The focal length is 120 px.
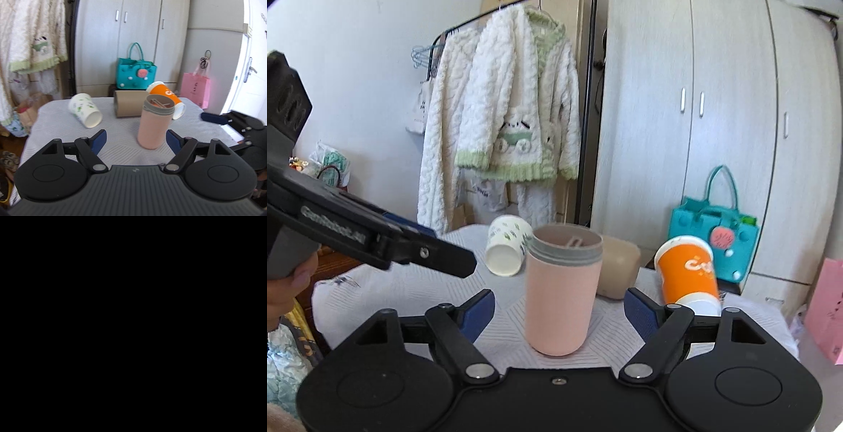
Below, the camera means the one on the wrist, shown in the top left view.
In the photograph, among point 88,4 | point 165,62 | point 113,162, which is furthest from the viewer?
point 165,62

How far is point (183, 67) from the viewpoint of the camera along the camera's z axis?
1246mm

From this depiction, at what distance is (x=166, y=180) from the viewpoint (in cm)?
5.0

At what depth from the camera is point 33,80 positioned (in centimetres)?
88.5

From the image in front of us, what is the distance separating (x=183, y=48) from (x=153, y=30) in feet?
1.317

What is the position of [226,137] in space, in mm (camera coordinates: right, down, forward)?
(304, 115, 320)

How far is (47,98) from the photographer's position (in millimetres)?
888

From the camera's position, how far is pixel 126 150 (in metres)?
0.258

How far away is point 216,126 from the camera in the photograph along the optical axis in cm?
37.5

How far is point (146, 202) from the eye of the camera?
3.7cm

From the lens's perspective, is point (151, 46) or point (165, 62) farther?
point (165, 62)

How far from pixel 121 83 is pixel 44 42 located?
0.609 metres

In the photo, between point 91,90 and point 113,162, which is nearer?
point 113,162

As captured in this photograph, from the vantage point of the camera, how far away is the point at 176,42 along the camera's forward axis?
43.01 inches

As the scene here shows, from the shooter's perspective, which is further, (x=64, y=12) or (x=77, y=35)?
(x=77, y=35)

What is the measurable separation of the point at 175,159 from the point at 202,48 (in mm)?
1195

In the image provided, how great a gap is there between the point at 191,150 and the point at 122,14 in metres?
1.050

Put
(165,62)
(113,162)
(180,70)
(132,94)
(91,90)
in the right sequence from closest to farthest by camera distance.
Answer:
(113,162), (132,94), (91,90), (165,62), (180,70)

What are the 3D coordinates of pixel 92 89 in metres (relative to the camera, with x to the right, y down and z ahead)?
(-0.365, -0.121, 1.033)

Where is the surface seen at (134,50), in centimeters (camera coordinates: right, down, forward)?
(-0.6, -44.4, 99.2)

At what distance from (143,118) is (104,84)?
880 mm

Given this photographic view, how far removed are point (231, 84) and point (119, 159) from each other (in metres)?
0.899

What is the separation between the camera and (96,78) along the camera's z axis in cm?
100.3
